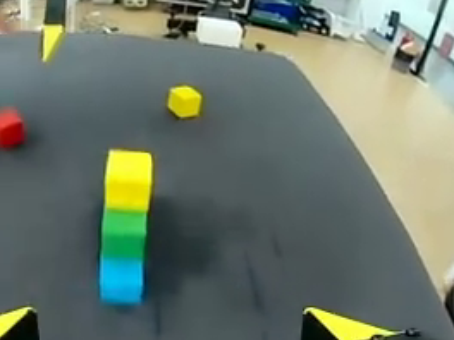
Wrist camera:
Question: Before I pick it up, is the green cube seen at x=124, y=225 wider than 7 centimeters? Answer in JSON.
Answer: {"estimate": false}

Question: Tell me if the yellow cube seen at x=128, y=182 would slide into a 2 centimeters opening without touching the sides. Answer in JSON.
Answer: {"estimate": false}

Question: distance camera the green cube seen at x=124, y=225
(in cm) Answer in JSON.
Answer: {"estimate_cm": 24.9}

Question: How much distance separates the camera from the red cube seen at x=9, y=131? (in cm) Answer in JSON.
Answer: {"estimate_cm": 37.6}

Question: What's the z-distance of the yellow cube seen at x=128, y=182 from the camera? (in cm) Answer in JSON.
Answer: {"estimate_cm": 24.4}

